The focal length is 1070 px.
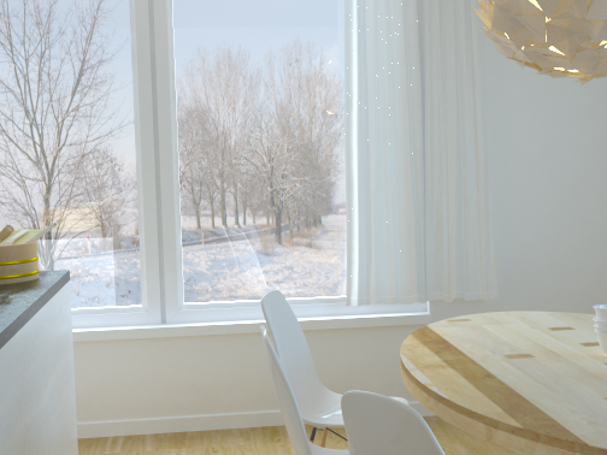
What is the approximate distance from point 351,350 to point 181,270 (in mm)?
962

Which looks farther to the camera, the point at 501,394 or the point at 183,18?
the point at 183,18

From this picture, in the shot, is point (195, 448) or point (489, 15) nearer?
point (489, 15)

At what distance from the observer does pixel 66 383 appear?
161 inches

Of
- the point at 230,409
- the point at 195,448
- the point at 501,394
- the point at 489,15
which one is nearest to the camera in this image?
the point at 501,394

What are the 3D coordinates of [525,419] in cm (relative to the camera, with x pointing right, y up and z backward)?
(55, -47, -259)

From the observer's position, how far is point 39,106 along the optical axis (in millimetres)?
5356

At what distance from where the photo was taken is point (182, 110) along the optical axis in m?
5.42

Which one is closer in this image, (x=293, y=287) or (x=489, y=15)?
(x=489, y=15)

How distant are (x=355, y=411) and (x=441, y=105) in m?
3.37

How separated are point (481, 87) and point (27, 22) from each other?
7.46 ft

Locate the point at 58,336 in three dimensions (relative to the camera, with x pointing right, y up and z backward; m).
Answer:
(-0.88, -0.39, -3.91)

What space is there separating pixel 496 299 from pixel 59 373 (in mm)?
2523

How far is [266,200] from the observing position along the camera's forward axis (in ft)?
18.0

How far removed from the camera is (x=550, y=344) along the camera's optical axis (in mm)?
3551

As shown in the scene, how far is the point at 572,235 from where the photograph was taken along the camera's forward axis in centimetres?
557

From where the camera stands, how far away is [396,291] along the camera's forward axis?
537 cm

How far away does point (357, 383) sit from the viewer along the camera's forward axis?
551 cm

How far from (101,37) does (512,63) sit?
6.84 feet

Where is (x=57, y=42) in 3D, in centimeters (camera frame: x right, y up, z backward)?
(-121, 91, -534)

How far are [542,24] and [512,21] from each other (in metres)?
0.11

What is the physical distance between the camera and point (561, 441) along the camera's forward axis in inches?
94.6

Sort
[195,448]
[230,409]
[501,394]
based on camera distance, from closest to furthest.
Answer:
[501,394] → [195,448] → [230,409]
